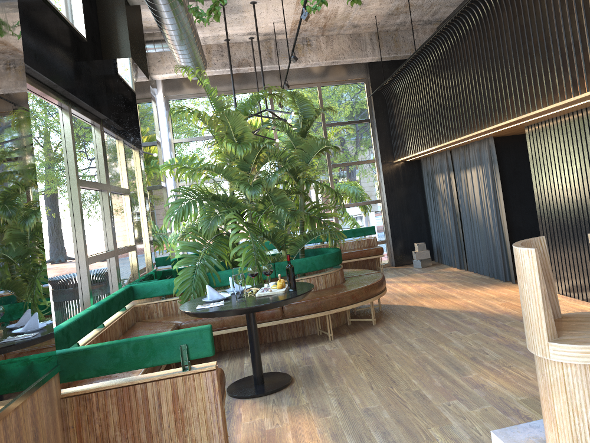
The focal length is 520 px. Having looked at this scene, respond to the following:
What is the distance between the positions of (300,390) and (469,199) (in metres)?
4.90

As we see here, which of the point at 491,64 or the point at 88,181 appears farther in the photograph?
the point at 491,64

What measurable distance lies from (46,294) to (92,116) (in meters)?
3.08

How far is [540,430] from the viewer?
2.63 m

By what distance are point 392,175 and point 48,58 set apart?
7.13m

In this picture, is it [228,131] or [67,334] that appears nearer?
[67,334]

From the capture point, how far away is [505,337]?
4689mm

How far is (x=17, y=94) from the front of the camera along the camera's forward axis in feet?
9.01

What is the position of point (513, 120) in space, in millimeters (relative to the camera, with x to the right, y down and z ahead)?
(2327, -1070, 5353)

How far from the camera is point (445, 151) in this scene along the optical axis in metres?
8.65

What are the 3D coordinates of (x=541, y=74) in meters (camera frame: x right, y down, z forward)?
(2.39, -1.43, 4.80)

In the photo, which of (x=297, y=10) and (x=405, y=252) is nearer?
(x=297, y=10)

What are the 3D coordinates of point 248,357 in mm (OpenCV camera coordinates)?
(-450, 1346, 5435)

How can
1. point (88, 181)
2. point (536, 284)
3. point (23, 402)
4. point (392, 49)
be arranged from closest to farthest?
point (536, 284)
point (23, 402)
point (88, 181)
point (392, 49)

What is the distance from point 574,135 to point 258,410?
407cm

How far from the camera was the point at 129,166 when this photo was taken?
5820 mm

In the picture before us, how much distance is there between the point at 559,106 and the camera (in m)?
4.58

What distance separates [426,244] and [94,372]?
26.8 feet

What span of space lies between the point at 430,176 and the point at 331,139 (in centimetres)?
208

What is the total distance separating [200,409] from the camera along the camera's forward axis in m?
2.95

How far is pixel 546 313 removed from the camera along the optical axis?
2.19 metres

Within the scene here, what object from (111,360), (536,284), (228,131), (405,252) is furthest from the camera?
(405,252)

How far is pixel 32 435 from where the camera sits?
2.54 metres
